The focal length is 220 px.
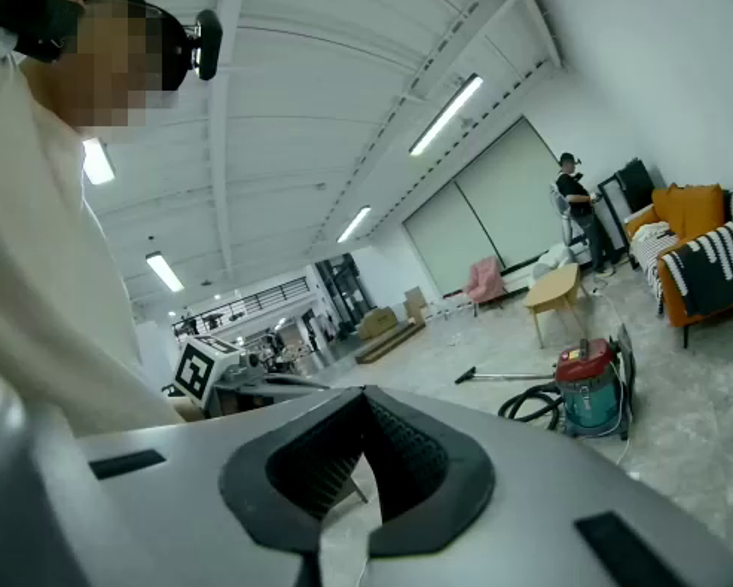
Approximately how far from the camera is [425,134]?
219.4 centimetres

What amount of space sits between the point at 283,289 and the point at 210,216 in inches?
130.71

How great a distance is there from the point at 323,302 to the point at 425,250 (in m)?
2.940

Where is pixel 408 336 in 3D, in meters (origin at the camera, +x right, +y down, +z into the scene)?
(0.984, 1.024, 5.249)

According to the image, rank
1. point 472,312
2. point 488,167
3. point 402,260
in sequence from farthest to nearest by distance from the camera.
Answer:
point 402,260 → point 472,312 → point 488,167

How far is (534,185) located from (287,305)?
578.7 cm

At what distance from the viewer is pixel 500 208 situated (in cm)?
359.0

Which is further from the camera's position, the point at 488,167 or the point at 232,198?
the point at 488,167

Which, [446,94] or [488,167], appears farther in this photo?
[488,167]

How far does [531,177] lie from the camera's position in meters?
2.954

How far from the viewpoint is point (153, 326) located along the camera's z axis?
3.228 m

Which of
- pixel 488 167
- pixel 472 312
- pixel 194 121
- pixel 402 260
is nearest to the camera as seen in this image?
pixel 194 121

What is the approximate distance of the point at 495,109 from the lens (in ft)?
8.876

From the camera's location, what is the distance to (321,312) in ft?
19.536

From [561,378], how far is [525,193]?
354.2cm

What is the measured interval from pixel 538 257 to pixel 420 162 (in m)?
2.701

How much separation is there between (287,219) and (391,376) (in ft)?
9.581

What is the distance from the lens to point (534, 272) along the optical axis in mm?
2968

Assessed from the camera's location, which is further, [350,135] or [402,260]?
[402,260]

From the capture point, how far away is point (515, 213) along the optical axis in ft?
11.197

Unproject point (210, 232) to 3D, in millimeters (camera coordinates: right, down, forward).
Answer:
(-2068, -788, 2544)

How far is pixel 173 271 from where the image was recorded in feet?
7.873

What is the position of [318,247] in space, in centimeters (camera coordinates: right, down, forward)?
(-107.3, -103.6, 492.2)
